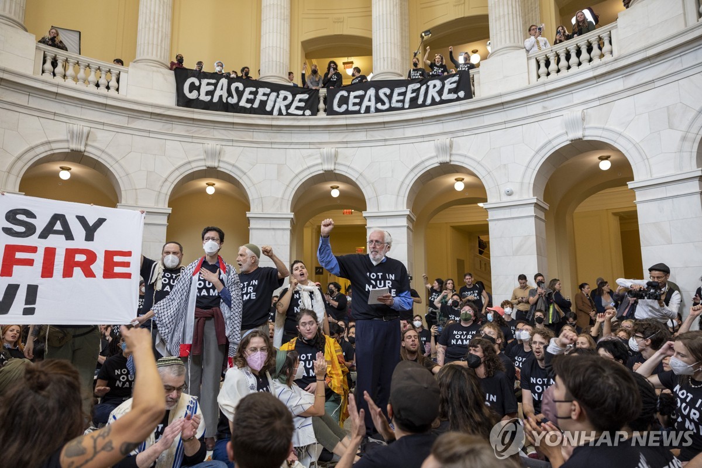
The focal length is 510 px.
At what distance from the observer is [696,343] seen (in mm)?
3529

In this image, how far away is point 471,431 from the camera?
10.5 ft

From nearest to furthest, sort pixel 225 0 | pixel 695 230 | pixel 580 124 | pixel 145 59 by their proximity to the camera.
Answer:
pixel 695 230
pixel 580 124
pixel 145 59
pixel 225 0

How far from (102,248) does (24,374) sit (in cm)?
267

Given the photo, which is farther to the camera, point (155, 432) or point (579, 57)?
point (579, 57)

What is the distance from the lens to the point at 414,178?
13.7 m

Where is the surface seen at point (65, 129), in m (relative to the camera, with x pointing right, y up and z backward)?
(-6.85, 2.51, -12.26)

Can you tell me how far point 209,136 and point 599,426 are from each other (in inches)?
517

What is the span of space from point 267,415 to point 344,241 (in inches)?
951

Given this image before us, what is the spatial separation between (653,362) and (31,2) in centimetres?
1806

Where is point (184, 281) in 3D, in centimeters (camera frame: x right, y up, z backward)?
(-165, -47, -507)

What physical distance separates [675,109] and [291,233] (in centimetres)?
958

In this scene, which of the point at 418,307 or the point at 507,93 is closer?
the point at 507,93

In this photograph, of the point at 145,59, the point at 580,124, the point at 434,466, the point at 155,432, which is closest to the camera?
the point at 434,466

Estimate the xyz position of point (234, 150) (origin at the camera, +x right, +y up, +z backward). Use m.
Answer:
(-3.21, 2.32, -14.11)

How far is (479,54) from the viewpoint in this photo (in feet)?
70.9

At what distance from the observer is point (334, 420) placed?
5.44 meters

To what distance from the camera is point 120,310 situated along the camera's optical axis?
4.46 meters

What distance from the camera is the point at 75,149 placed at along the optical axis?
12.3m

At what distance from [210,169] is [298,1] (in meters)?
9.05

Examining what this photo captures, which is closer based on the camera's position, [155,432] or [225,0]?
[155,432]

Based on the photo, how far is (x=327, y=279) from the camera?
2364 centimetres

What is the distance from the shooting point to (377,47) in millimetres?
15289
